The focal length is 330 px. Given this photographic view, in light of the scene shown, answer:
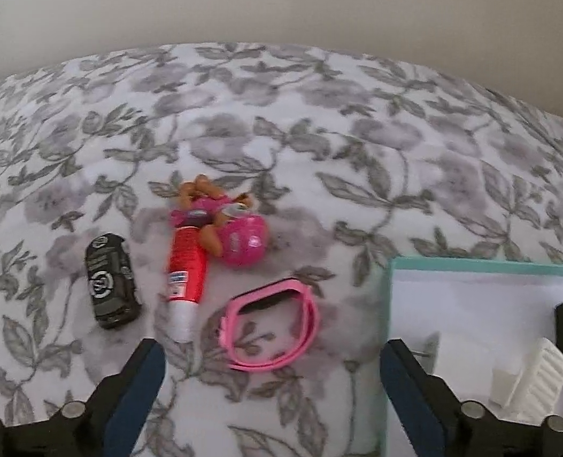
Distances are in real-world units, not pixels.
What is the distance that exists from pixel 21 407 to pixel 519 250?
1.356 feet

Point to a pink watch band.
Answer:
(272,325)

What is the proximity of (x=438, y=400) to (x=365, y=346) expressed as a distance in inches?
4.72

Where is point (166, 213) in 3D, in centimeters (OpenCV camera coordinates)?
(-8.8, -1.2, 24.3)

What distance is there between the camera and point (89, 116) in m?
0.32

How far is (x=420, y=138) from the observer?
0.28 meters

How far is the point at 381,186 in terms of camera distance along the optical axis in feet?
0.82

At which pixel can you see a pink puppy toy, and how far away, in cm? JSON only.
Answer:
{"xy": [226, 219], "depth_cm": 20.2}

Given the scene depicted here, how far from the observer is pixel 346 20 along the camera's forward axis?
37.0 cm

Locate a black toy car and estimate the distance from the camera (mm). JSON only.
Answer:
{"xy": [112, 283], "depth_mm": 184}

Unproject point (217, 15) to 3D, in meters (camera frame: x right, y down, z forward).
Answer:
(-0.086, -0.306, 0.389)

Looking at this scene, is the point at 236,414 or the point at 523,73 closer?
the point at 236,414

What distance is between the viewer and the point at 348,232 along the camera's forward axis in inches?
9.04

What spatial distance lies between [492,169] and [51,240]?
394 mm

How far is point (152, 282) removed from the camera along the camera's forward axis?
0.698ft

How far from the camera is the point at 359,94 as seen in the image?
0.32 m

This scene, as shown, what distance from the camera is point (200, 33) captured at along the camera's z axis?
1.362 ft

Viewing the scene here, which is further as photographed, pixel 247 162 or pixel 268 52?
pixel 268 52

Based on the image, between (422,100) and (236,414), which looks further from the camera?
(422,100)

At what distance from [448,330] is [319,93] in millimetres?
251
